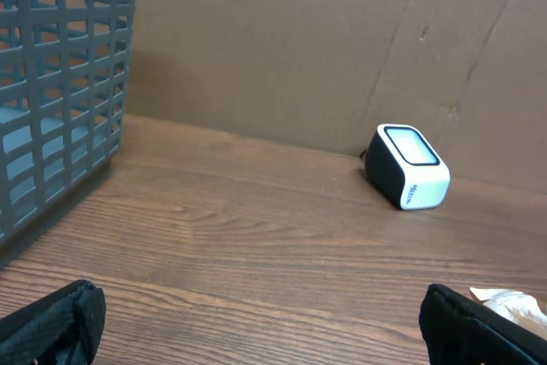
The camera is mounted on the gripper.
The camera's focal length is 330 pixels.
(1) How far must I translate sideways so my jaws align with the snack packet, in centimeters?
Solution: 27.5 cm to the right, more or less.
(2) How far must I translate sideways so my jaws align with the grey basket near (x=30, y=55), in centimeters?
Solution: 15.2 cm to the left, more or less.
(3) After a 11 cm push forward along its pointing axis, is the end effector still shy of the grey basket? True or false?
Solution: true
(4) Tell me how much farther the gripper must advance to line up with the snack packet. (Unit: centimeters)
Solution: Roughly 15.2 cm ahead of the tips.
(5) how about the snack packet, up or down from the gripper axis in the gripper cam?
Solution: Down.
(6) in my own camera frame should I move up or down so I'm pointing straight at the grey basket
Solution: Shift up, then it points at the grey basket.
